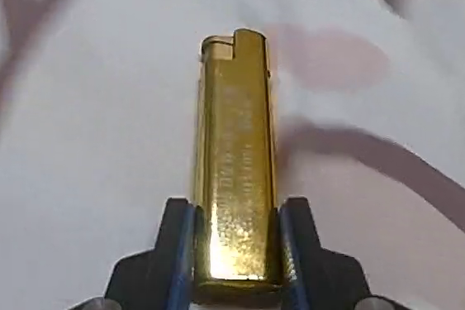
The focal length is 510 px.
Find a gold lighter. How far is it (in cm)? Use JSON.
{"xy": [235, 165], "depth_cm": 12.8}
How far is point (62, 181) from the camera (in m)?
0.125
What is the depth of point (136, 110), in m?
0.141
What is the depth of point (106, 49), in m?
0.152
